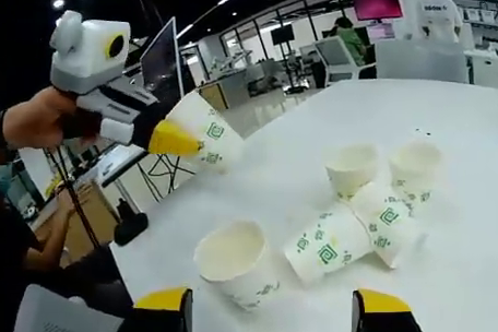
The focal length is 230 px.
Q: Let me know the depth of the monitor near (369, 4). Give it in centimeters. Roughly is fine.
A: about 190 cm
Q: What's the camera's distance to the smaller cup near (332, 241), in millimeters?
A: about 213 mm
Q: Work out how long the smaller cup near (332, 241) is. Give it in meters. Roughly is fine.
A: about 0.08 m
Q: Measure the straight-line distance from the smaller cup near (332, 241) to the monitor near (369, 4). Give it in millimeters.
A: about 2899 mm
